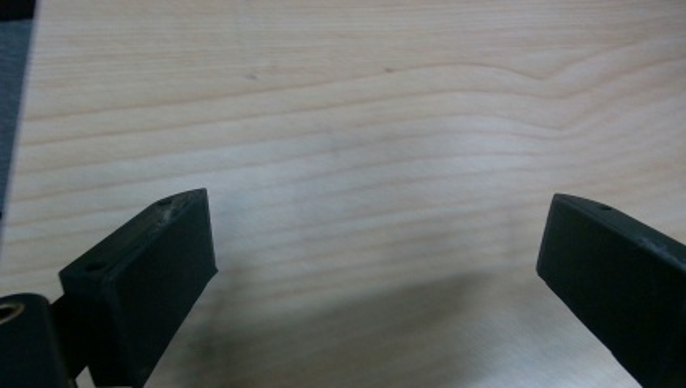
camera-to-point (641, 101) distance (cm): 14.8
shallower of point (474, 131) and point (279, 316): point (279, 316)
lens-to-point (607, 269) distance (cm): 7.1
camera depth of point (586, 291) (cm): 7.7
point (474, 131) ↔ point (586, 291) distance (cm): 7.5
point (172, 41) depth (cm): 14.2
